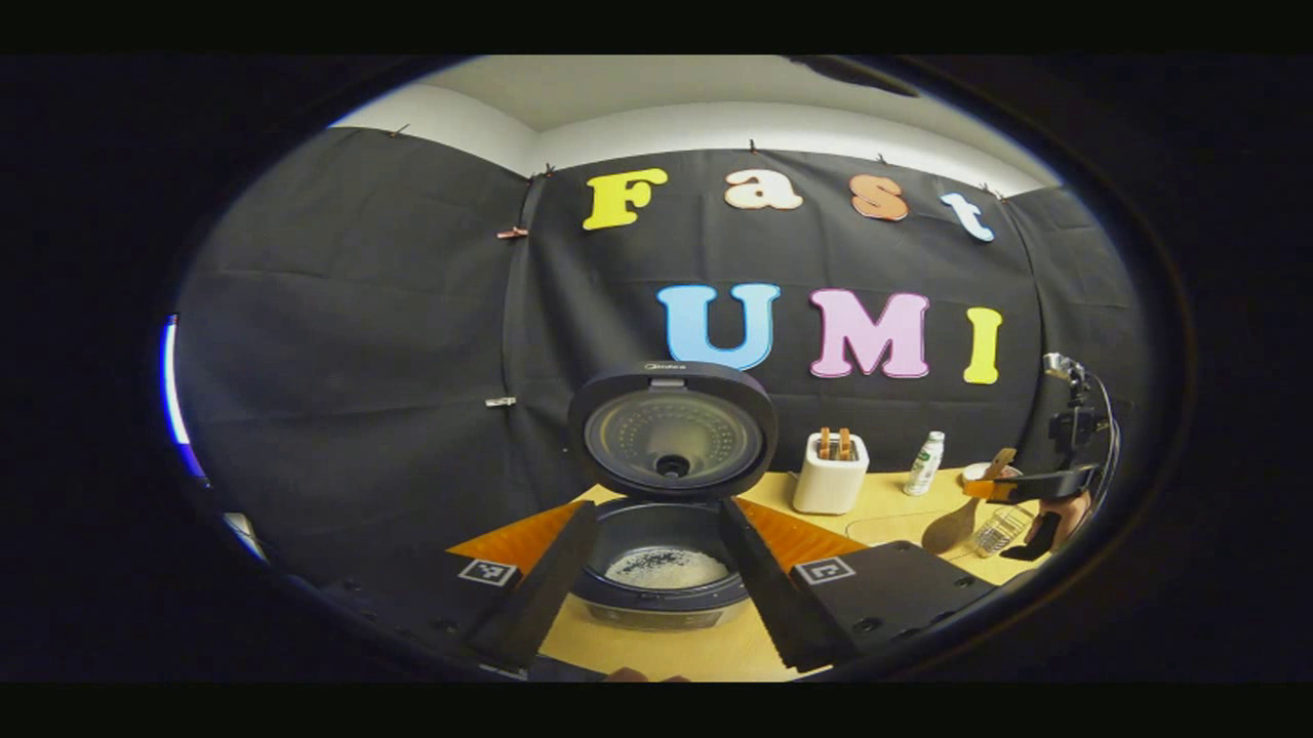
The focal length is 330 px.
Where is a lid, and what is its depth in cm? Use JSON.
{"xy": [672, 418], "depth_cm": 37.4}
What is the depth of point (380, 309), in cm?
62.7
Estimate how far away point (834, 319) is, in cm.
78.9
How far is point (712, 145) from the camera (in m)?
0.877
